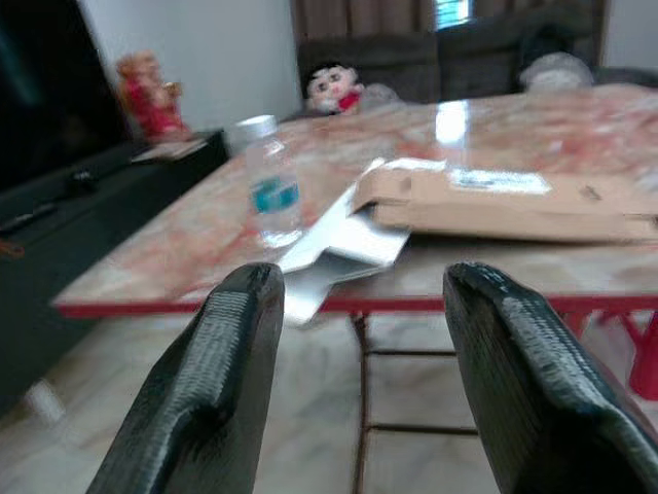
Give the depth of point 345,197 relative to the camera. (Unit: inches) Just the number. 19.1
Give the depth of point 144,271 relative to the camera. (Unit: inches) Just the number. 17.6
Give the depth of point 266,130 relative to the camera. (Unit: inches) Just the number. 15.7
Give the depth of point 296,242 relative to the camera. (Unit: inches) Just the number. 17.3
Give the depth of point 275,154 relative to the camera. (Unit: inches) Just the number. 16.2
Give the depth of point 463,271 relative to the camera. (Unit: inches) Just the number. 3.6
